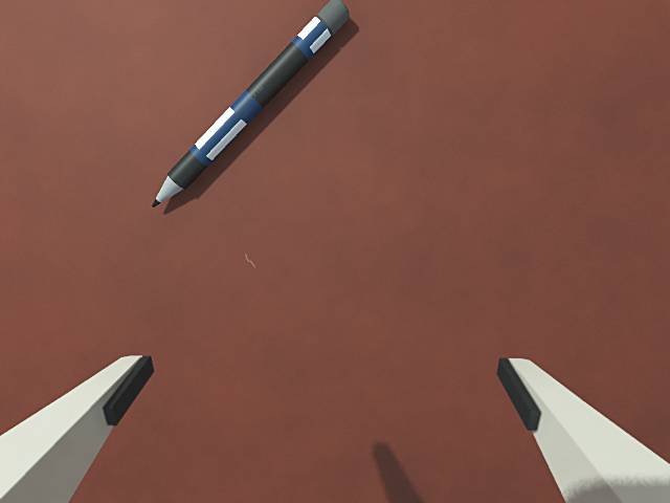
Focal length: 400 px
From where this photo was taken, how far away is the pen @ (254, 99)?
=> 15.8cm
What's the length of the vector from the point at (646, 443) to the pen @ (254, 99)?
=> 21.3cm
depth from camera for the point at (646, 443)
=> 16.4cm
What is the distance between the camera and the point at (22, 370)?
=> 18.2cm
How much distance separates the camera from the point at (274, 272)?
=> 17.1cm
i need the depth for the point at (482, 269)
=> 16.4cm
Estimate, in the real 3D scene, the distance from the point at (274, 272) to the point at (482, 269).
=> 8.7cm
